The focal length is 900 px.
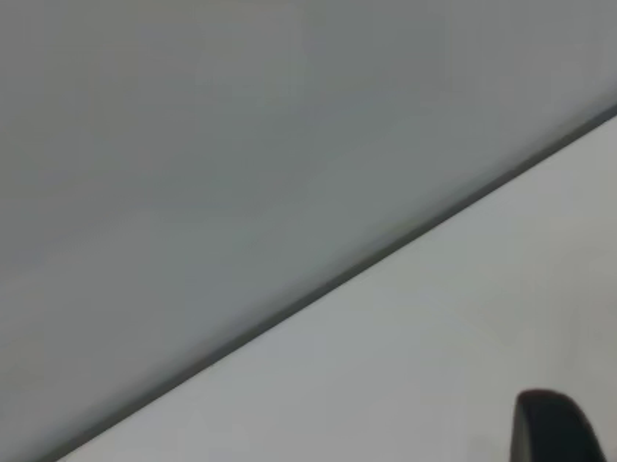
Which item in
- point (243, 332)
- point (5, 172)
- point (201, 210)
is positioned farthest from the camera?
point (243, 332)

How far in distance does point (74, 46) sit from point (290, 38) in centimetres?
7.8

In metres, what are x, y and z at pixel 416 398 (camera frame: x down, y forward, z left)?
(0.073, 0.391, -0.047)

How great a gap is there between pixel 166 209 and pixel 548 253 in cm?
20.1

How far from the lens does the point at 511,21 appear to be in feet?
1.251

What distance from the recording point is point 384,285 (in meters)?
0.423

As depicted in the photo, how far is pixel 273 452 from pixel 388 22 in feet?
0.592

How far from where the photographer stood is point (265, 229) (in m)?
0.378

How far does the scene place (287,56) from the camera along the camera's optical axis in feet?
1.013

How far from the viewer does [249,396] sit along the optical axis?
389mm

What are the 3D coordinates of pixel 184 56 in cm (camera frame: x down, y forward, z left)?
(-5.4, 28.0, 3.8)

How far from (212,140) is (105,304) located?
80 mm

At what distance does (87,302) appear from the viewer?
0.339 m

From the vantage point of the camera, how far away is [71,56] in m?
0.254

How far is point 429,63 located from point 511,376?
14.4 centimetres

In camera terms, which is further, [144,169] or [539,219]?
[539,219]

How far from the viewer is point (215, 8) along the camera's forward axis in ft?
0.896

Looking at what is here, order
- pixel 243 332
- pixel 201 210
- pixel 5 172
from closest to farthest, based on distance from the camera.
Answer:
pixel 5 172
pixel 201 210
pixel 243 332

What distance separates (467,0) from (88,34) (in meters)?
0.161

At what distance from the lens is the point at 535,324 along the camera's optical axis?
41.4 cm

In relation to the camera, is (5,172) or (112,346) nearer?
(5,172)

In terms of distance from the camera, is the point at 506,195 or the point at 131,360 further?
the point at 506,195

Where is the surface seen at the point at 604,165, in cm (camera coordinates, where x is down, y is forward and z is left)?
(-3.5, 46.9, -15.5)
